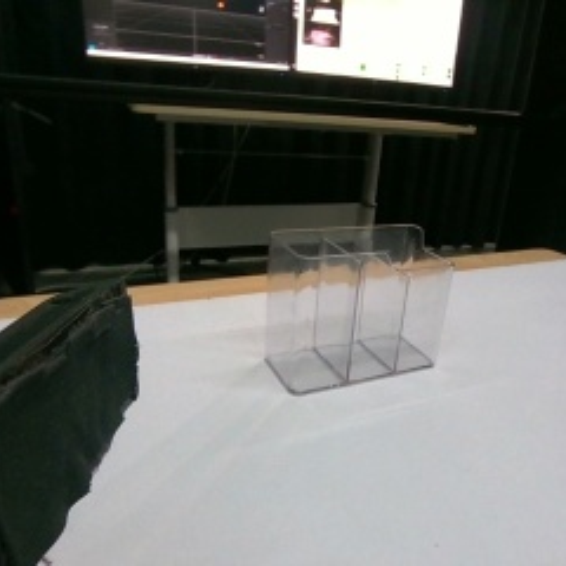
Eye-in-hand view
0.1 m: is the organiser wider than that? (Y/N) Y
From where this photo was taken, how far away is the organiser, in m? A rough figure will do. 0.34
